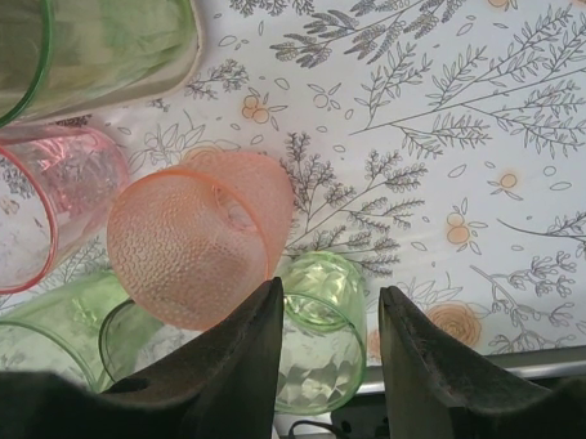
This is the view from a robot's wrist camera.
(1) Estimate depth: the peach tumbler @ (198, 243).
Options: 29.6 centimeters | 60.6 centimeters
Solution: 29.6 centimeters
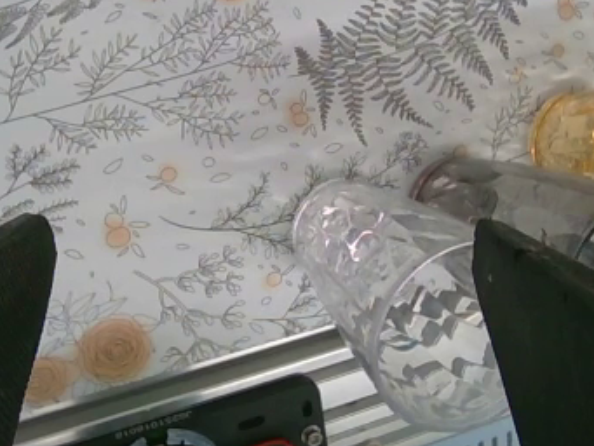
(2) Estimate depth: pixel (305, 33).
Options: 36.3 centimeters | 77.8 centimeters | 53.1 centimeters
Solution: 36.3 centimeters
